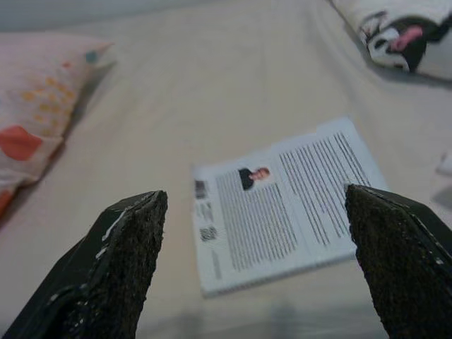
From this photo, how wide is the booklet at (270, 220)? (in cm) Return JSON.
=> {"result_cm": 19.4}
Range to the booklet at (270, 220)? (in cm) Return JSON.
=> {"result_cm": 28.7}
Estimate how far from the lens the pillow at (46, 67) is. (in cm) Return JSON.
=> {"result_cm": 48.1}
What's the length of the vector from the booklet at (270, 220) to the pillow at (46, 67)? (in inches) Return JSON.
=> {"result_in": 17.9}
